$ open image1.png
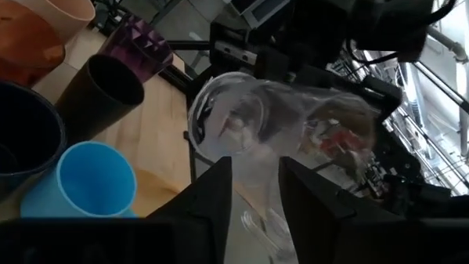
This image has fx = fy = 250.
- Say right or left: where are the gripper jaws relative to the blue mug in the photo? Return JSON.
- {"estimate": "right"}
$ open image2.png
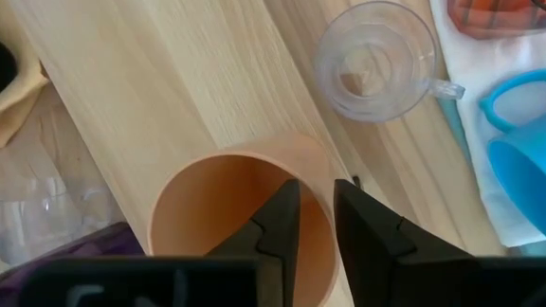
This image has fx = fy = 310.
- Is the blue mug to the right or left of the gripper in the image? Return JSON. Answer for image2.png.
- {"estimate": "right"}
